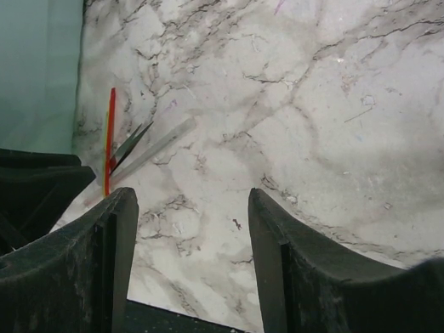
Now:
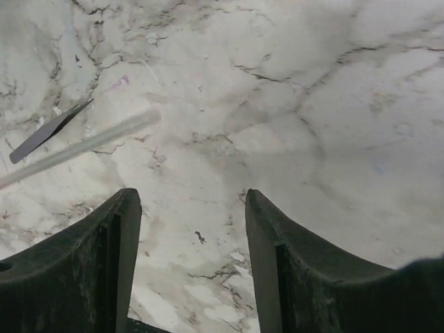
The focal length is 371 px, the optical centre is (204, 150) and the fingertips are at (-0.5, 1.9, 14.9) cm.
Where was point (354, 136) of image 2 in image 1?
[335, 113]
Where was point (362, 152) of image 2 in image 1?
[343, 125]
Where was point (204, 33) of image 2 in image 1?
[223, 57]
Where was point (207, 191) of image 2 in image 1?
[238, 181]
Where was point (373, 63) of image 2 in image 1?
[337, 55]
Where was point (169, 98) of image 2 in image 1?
[205, 110]
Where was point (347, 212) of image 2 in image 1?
[343, 178]
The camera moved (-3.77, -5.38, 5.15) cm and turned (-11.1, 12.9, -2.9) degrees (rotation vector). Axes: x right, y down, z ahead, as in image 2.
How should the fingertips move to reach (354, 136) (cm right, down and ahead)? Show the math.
Match in image 1: (335, 113)
Lens distortion: small
Corrected for the turn = (335, 113) rotated by (11.1, -12.9, 2.9) degrees = (253, 46)
Parallax in x = 253 - 354 = -101 px
Pixels from centre = 253 - 204 = 49 px
Depth = (focal length * move right - pixels from centre * move ahead) / parallax = (371 * (-3.77) - 49 * 5.15) / (-101) = (-1398.67 - 252.35) / (-101) = -1651.02 / (-101) = 16.3 cm
Right of the camera = (x - centre x) * depth / focal length = (354 - 204) * 16.3 / 371 = 6.6 cm
Down from the camera = (y - centre y) * depth / focal length = (136 - 150) * 16.3 / 371 = -0.6 cm
From the fingertips = (right, down, depth) - fingertips = (6.6, -0.6, 16.3) - (-0.5, 1.9, 14.9) = (7.1, -2.5, 1.4) cm
Is that point where the fingertips would close? no
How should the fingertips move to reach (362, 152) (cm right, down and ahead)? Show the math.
Match in image 1: (343, 125)
Lens distortion: small
Corrected for the turn = (343, 125) rotated by (11.1, -12.9, 2.9) degrees = (259, 59)
Parallax in x = 259 - 362 = -103 px
Pixels from centre = 259 - 204 = 55 px
Depth = (focal length * move right - pixels from centre * move ahead) / parallax = (371 * (-3.77) - 55 * 5.15) / (-103) = (-1398.67 - 283.25) / (-103) = -1681.92 / (-103) = 16.3 cm
Right of the camera = (x - centre x) * depth / focal length = (362 - 204) * 16.3 / 371 = 6.9 cm
Down from the camera = (y - centre y) * depth / focal length = (152 - 150) * 16.3 / 371 = 0.1 cm
From the fingertips = (right, down, depth) - fingertips = (6.9, 0.1, 16.3) - (-0.5, 1.9, 14.9) = (7.4, -1.8, 1.4) cm
Is that point where the fingertips would close? no
